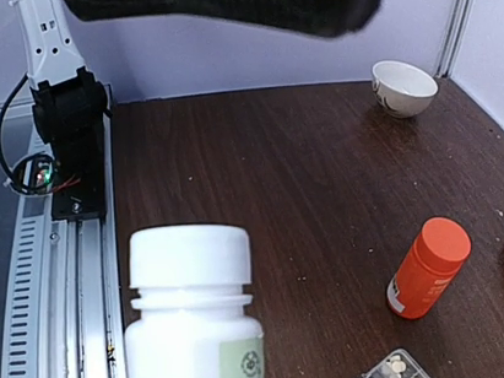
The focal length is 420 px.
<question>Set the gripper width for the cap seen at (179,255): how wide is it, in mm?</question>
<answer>11 millimeters.</answer>
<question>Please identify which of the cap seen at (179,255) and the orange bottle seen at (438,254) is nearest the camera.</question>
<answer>The cap.</answer>
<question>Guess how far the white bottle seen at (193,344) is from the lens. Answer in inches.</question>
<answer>2.8 inches.</answer>
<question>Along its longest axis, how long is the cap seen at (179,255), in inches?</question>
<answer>0.9 inches.</answer>
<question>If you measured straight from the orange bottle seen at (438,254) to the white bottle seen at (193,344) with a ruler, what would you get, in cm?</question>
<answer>32.8 centimeters.</answer>
